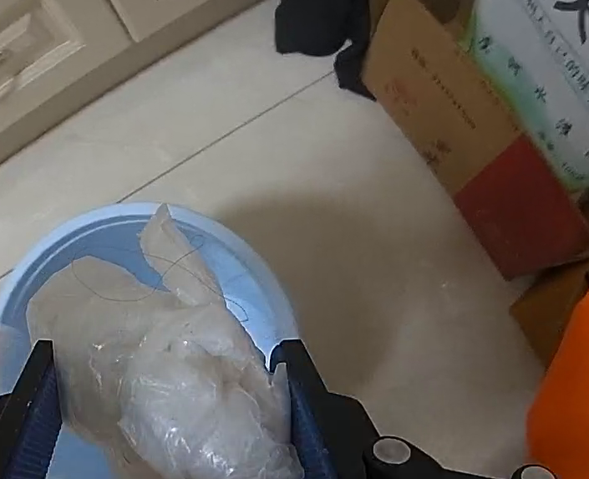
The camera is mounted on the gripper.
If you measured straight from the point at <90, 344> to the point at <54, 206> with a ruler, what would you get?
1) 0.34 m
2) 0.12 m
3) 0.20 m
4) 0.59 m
4
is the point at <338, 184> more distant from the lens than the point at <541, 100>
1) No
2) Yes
2
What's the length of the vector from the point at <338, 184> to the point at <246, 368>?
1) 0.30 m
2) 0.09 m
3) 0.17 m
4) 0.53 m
4
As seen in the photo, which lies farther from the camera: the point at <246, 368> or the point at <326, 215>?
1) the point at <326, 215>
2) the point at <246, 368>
1
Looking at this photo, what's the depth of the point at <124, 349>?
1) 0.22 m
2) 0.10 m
2
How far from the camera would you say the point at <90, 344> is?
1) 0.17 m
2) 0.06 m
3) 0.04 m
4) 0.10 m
4
